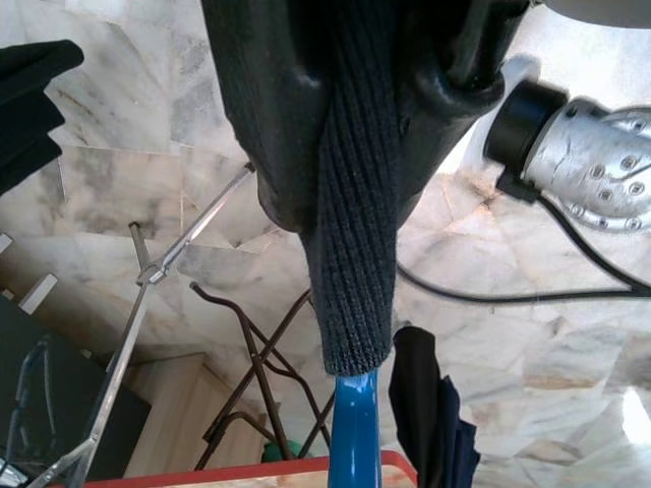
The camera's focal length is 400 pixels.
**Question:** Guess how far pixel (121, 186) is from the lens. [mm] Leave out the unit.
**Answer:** 1091

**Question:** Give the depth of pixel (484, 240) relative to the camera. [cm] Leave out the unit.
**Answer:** 115.7

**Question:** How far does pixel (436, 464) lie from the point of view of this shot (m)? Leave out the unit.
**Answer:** 0.733

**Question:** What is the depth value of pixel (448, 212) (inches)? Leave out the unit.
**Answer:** 43.3

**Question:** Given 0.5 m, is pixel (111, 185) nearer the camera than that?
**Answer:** no

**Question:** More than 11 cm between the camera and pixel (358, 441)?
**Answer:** no

